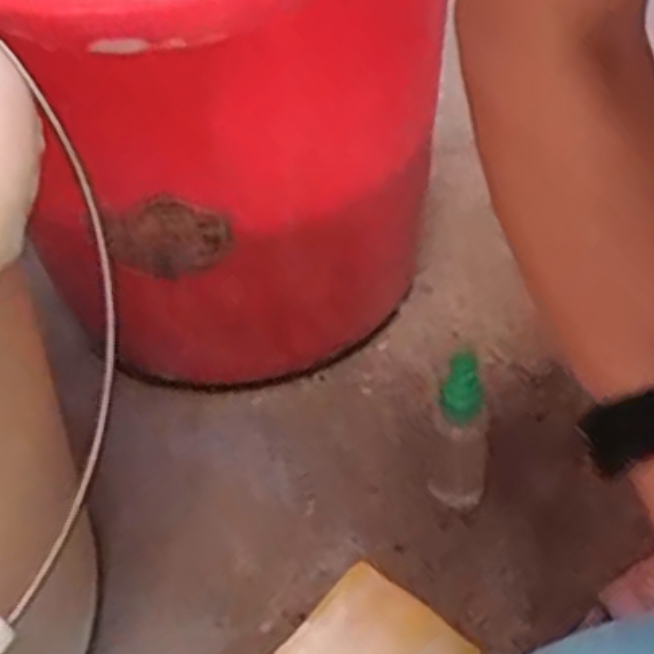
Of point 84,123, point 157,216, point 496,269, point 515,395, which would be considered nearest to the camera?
point 84,123

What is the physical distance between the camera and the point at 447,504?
1.866 feet

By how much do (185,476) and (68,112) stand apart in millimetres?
248

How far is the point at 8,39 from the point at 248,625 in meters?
0.31

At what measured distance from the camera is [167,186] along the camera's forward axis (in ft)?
1.62

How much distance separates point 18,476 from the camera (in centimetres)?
38.6

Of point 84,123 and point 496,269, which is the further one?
point 496,269

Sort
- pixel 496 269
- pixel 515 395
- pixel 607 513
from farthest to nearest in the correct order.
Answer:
pixel 496 269 > pixel 515 395 > pixel 607 513

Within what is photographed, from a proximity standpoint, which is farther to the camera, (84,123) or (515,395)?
(515,395)

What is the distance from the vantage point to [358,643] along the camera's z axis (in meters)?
0.41

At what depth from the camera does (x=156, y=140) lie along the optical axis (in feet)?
1.51

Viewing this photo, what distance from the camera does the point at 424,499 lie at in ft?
1.89

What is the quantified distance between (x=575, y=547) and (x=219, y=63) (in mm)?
329

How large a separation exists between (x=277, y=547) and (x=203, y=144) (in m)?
0.23

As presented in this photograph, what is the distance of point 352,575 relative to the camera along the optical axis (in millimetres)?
427

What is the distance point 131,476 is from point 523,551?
0.23 m

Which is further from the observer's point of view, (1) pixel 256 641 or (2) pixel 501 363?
(2) pixel 501 363

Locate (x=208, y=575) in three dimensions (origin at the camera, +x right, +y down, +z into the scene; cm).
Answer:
(-6.4, 13.5, 55.1)

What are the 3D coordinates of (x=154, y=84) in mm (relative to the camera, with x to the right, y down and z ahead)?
(-75, -106, 429)

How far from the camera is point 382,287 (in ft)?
2.14

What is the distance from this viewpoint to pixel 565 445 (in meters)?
0.60

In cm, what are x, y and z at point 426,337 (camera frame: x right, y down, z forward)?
(6.8, 0.7, 66.9)

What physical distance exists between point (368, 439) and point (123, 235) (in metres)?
0.20
